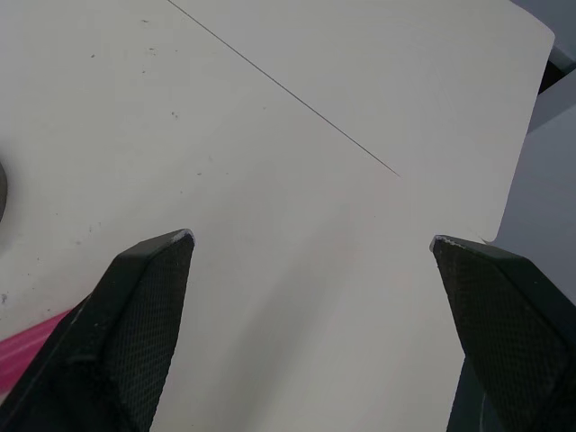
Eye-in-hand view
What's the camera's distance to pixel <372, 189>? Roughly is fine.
0.26 metres
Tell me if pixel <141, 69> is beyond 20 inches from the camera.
Nope
